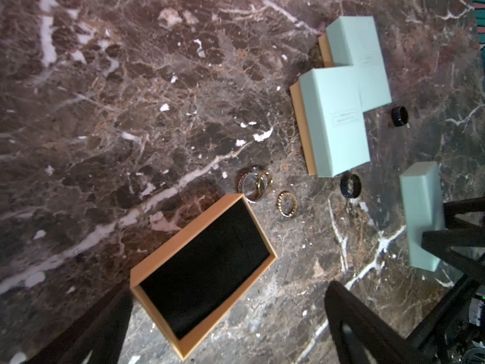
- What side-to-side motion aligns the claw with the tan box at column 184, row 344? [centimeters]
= left: 2.2
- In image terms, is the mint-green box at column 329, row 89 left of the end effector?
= No.
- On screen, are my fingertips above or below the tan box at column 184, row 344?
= Above.
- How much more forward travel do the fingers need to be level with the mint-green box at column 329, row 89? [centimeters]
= 11.0
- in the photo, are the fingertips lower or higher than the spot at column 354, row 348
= Higher.
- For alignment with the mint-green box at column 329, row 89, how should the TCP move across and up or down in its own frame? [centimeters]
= right: 8.1; up: 7.3
